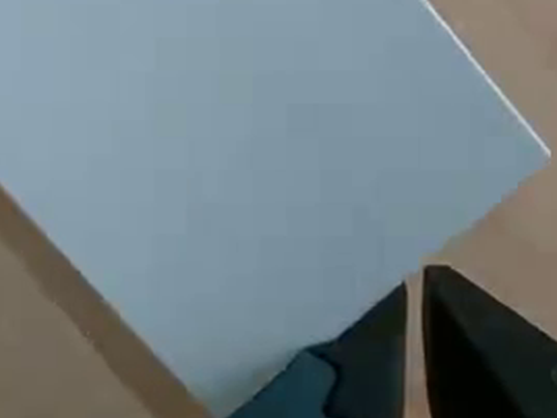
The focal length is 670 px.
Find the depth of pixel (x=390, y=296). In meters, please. approx. 0.089 meters
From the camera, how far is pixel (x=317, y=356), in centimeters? approx. 7.3 centimeters
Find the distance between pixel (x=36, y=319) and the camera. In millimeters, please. approx. 134 millimeters
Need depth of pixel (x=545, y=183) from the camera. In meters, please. approx. 0.126 meters
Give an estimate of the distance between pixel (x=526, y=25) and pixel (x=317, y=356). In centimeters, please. approx. 8.4 centimeters
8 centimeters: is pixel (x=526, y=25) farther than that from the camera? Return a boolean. true
